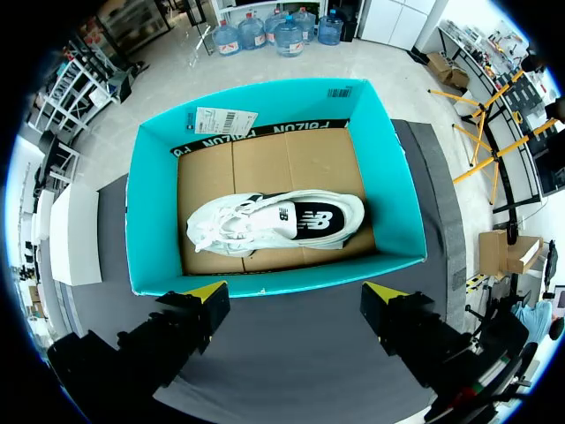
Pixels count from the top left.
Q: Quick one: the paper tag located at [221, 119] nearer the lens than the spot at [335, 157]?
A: yes
